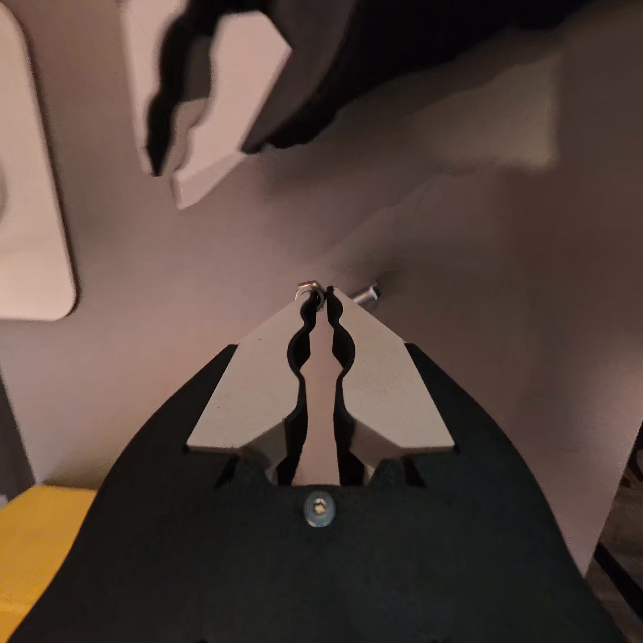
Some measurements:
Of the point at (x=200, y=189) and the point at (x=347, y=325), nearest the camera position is the point at (x=347, y=325).
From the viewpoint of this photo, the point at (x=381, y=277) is 20.7 centimetres away.
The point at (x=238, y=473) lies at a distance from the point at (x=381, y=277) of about 17.6 centimetres.
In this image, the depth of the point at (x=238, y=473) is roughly 5.8 centimetres.
